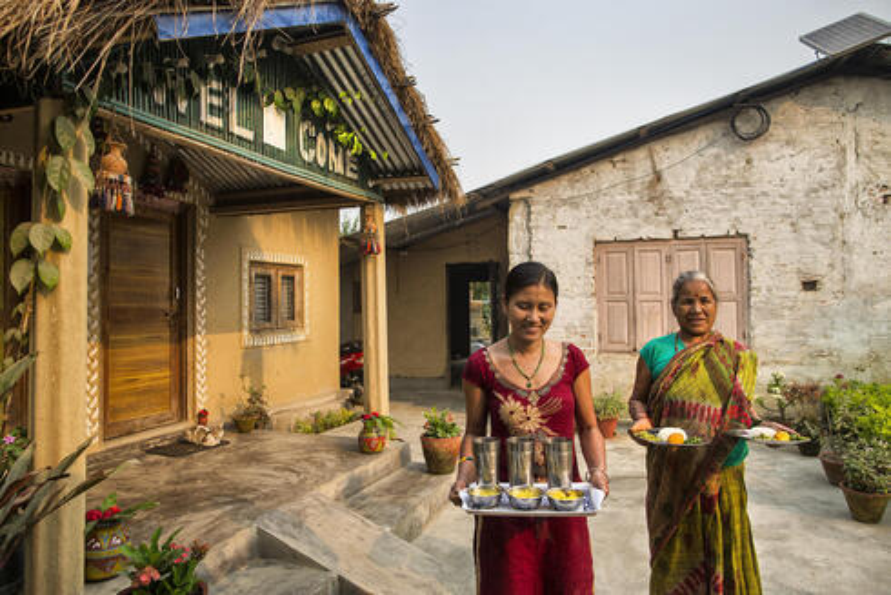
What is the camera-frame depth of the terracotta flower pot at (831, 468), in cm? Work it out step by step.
Edge pixels: (826, 453), (838, 486)
Physical size across the view ≈ 34.5 cm
Size in pixels = sqrt((838 - 826)^2 + (486 - 453)^2) = 35 px
Focal length ≈ 560 px
Depth = focal length * physical size / size in pixels = 560 * 34.5 / 35 = 552.0 cm
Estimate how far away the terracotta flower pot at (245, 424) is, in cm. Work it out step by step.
Edge pixels: (233, 422), (258, 422)
Physical size across the view ≈ 28.6 cm
Size in pixels = 258 - 233 = 25 px
Depth = focal length * physical size / size in pixels = 560 * 28.6 / 25 = 640.6 cm
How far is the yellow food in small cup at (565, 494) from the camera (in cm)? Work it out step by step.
Edge pixels: (546, 494), (584, 494)
Physical size across the view ≈ 12.0 cm
Size in pixels = 584 - 546 = 38 px
Depth = focal length * physical size / size in pixels = 560 * 12.0 / 38 = 176.8 cm
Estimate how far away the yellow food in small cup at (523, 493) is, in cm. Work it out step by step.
Edge pixels: (508, 492), (542, 492)
Physical size across the view ≈ 11.1 cm
Size in pixels = 542 - 508 = 34 px
Depth = focal length * physical size / size in pixels = 560 * 11.1 / 34 = 182.8 cm
